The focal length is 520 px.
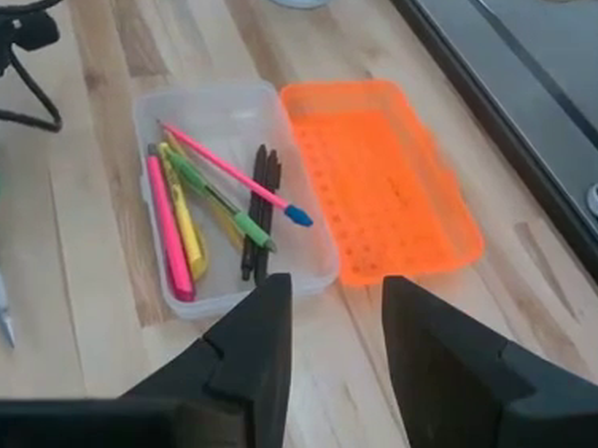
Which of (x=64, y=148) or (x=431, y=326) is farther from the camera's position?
(x=64, y=148)

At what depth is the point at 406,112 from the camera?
524 millimetres

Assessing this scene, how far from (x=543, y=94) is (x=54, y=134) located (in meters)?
2.230

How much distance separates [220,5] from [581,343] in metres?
0.517

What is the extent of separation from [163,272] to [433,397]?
1.035 feet

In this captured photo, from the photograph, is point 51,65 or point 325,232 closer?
point 325,232

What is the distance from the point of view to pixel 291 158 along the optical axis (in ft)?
1.494

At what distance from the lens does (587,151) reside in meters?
2.075

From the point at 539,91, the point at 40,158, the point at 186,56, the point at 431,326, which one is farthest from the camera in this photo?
the point at 539,91

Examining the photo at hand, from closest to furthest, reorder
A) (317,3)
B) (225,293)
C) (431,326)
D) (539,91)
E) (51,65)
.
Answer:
(431,326) → (225,293) → (51,65) → (317,3) → (539,91)

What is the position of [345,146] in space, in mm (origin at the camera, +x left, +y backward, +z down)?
(-46, -512, -77)

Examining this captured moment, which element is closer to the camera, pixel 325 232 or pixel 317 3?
pixel 325 232

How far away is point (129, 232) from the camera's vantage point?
417 mm

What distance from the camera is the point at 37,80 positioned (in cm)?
48.4

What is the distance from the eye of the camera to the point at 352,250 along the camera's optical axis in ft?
1.469

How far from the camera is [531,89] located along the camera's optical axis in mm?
2230

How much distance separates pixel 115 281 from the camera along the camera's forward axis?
39.2cm

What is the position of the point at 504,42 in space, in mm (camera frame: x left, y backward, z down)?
(-954, -2385, -846)

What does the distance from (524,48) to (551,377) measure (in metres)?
2.642

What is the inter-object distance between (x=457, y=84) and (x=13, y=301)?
1.656 feet

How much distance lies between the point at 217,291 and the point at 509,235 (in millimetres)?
286

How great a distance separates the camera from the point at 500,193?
527mm

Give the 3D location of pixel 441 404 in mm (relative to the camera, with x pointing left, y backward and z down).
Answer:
(-21, -77, 26)
